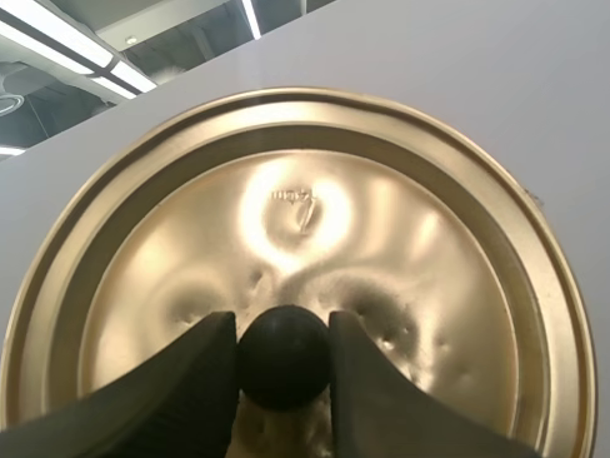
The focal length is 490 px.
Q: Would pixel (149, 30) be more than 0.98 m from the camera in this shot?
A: no
